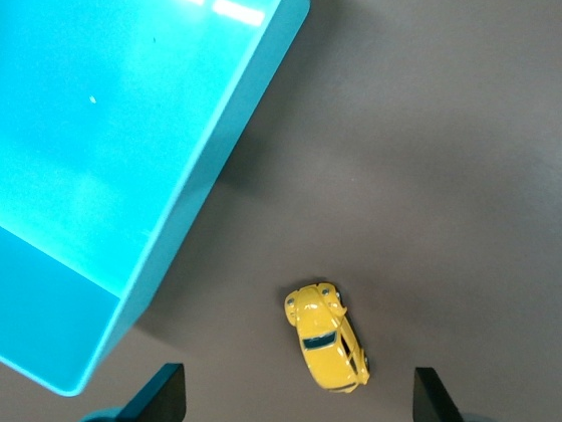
How long does the car measure from end to end in mm? Roughly is fine. Number only.
101
Does the car surpass 70 mm in width?
No.
depth from camera for the car
[mm] Roughly is fine. Number only.
316
At what distance from the camera does the teal bin appear in mm? Roughly is fine. Number only.
289
